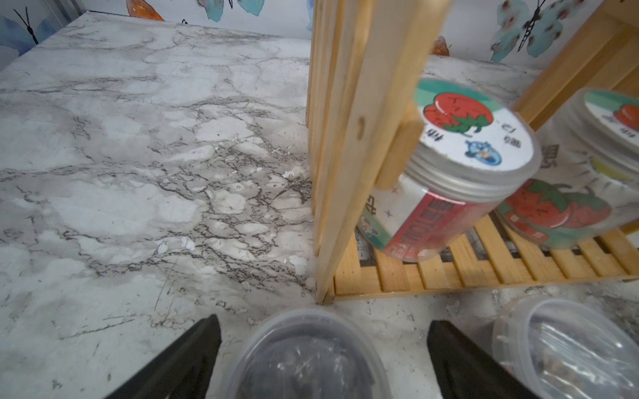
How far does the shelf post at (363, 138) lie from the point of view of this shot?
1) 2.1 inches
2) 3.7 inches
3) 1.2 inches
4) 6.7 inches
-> 1
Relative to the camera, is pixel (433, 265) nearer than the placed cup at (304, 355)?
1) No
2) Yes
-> 1
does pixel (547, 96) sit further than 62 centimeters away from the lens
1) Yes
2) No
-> 2
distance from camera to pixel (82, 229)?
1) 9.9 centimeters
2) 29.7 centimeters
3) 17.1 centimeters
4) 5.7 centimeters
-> 3
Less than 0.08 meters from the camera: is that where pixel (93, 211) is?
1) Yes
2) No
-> 2
